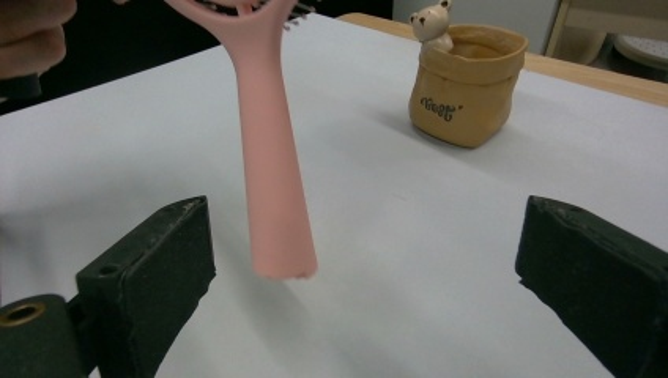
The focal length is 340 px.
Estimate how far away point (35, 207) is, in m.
0.291
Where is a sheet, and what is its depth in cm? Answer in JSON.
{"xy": [434, 260], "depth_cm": 20.9}
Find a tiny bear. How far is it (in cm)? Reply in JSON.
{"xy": [434, 24], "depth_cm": 24.9}
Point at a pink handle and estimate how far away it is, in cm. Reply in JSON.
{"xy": [271, 189], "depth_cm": 14.2}
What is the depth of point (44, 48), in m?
0.177
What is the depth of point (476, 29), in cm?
28.0
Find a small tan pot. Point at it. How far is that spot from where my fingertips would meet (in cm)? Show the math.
Where the fingertips would meet: at (360, 208), depth ≈ 11.2 cm
Small tan pot: at (463, 84), depth ≈ 25.2 cm
Forward = object depth - fingertip depth = 25.2 - 11.2 = 14.0 cm
Right of the fingertips ≈ 8.7 cm
Down from the fingertips ≈ -8.4 cm
Total distance = √(forward² + right² + down²) = √(14.0² + 8.7² + (-8.4)²) = 18.5 cm
